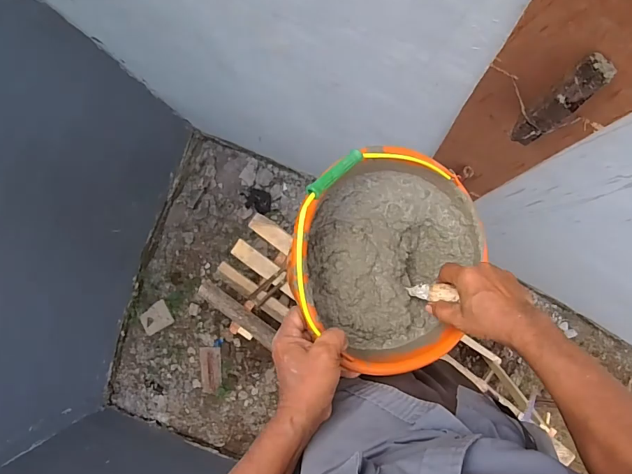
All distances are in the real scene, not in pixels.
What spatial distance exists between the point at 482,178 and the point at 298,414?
913mm

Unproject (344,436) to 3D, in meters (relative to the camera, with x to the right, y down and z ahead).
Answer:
(0.028, 0.211, 0.424)

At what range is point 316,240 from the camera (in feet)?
1.82

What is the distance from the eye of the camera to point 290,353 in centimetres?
43.2

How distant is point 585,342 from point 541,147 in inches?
94.01

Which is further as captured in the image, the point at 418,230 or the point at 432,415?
the point at 418,230

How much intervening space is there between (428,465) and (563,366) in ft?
0.63

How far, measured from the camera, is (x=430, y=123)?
949 millimetres

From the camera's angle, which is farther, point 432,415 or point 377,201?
point 377,201

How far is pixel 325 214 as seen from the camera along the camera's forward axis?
573 millimetres

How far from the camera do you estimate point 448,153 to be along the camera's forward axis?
1049 mm

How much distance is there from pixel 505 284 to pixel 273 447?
0.32m

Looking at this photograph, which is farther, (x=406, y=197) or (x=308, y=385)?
(x=406, y=197)

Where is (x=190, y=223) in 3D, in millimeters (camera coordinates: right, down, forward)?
(-776, -102, 2609)

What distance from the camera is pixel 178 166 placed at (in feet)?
8.40

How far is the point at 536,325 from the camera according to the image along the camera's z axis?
41.0 centimetres

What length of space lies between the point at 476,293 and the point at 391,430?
179mm

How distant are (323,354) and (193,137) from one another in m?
2.43

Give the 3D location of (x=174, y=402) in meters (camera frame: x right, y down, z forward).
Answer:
(-0.934, 1.020, 2.517)

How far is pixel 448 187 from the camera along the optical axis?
0.57 metres

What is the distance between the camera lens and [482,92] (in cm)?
67.1
